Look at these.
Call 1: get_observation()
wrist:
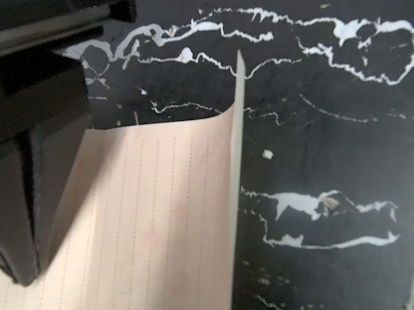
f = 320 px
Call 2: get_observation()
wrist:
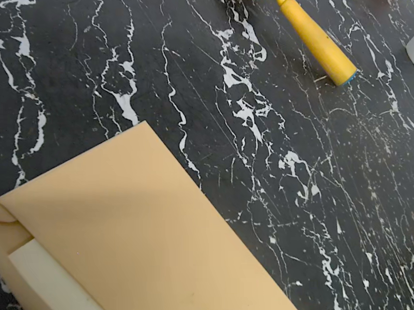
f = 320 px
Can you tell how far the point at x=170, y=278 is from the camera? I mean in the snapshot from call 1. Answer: It's roughly 12.6 centimetres from the lens.
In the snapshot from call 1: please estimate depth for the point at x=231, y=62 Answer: About 13.9 centimetres from the camera.
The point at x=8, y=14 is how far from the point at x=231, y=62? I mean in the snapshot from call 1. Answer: 8.6 centimetres
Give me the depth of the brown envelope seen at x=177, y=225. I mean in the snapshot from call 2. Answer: That's 19.8 centimetres.
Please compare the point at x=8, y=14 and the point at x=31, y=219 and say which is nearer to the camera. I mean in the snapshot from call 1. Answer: The point at x=8, y=14.
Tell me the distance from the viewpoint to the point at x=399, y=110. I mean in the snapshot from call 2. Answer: Around 36.8 centimetres.
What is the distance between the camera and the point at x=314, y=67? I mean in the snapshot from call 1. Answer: It's 12.3 centimetres away.
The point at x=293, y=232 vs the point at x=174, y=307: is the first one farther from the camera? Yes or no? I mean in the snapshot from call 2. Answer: yes
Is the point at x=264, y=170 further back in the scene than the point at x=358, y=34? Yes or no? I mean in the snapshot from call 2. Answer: no
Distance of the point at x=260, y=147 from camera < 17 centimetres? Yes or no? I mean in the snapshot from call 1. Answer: yes
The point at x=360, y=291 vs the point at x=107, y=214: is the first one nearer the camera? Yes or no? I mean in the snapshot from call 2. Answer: no
